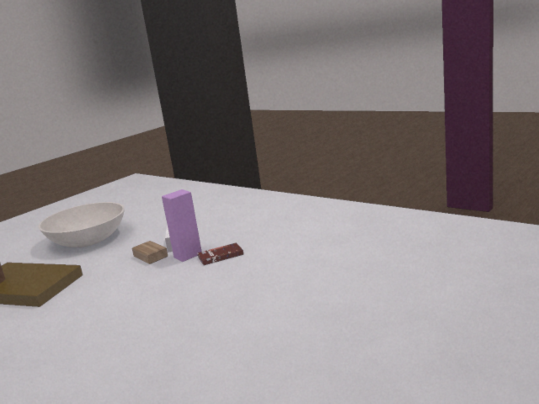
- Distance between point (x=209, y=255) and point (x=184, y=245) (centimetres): 3.7
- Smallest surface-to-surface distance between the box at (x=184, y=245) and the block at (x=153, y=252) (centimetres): 1.1
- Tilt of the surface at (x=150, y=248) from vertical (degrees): 88
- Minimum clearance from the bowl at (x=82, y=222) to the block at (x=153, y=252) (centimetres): 7.3
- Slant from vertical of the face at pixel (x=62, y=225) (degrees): 38
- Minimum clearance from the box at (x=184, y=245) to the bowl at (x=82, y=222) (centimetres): 12.7
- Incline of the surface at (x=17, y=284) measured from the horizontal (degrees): 0
